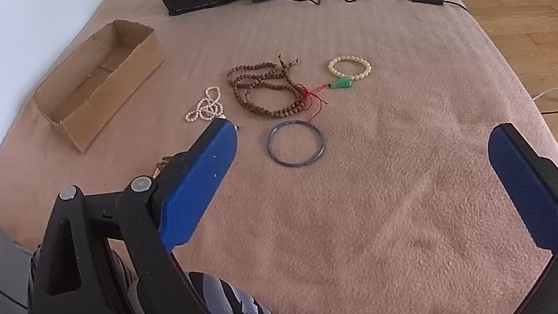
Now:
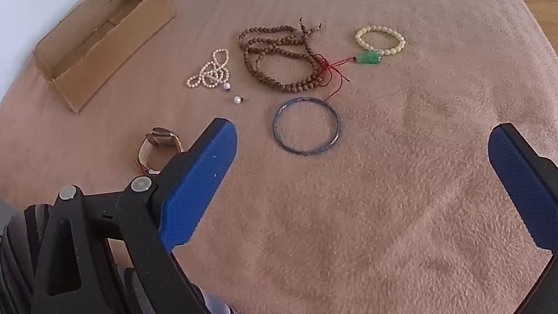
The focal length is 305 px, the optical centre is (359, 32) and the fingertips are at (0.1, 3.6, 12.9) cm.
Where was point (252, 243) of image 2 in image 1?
[263, 244]
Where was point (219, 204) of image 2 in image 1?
[229, 216]
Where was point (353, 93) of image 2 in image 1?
[332, 113]
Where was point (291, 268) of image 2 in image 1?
[299, 260]
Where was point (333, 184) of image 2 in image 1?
[325, 188]
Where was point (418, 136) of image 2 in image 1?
[390, 142]
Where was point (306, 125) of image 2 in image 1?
[296, 143]
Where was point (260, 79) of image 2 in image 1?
[251, 109]
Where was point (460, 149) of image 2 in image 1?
[427, 149]
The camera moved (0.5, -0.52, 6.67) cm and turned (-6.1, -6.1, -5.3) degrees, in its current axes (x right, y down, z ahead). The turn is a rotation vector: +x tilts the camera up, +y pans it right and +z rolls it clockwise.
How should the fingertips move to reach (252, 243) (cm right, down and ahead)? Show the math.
Same point in image 1: (263, 244)
Lens distortion: significant, but it mostly cancels in the depth
Without the rotation = (263, 244) rotated by (6.1, 6.1, 5.3) degrees = (287, 187)
Disparity in y = 187 - 243 = -56 px
Pixels from centre = 187 - 32 = 155 px
Depth = (focal length * move down - pixels from centre * move ahead) / disparity = (305 * (-0.52) - 155 * 6.67) / (-56) = (-158.6 - 1033.85) / (-56) = -1192.45 / (-56) = 21.3 cm
Right of the camera ~ -9.6 cm
Down from the camera ~ 19.0 cm
Offset = (right, down, depth) - fingertips = (-9.6, 19.0, 21.3) - (0.1, 3.6, 12.9) = (-9.7, 15.4, 8.4) cm
Is that point where the fingertips would close? no
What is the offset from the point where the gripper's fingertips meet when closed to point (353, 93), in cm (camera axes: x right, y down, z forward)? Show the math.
Same point in image 1: (332, 113)
Lens distortion: too large to triangulate
Estimated depth ~ 33.9 cm
Right of the camera = (x - centre x) * depth / focal length = (353 - 359) * 33.9 / 305 = -0.7 cm
Down from the camera = (y - centre y) * depth / focal length = (93 - 32) * 33.9 / 305 = 6.8 cm
Offset = (right, down, depth) - fingertips = (-0.7, 6.8, 33.9) - (0.1, 3.6, 12.9) = (-0.8, 3.2, 21.0) cm
Is that point where the fingertips would close? no
